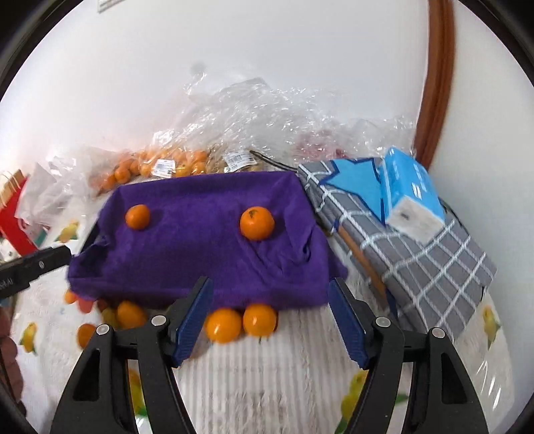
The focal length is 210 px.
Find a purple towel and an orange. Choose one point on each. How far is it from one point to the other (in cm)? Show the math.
Purple towel: pixel (192, 238), depth ≈ 26.3 cm
Orange: pixel (256, 222), depth ≈ 24.2 cm
Offset across the image ≈ 9.2 cm
Depth offset = 26.3 - 24.2 = 2.1 cm
Straight-line distance = sqrt(offset across the image^2 + depth offset^2) = sqrt(9.2^2 + 2.1^2) = 9.4 cm
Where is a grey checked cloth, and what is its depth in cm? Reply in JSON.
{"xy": [438, 282], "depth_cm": 19.4}
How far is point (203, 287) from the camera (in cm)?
9.6
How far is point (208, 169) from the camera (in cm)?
36.6
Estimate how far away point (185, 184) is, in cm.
31.7
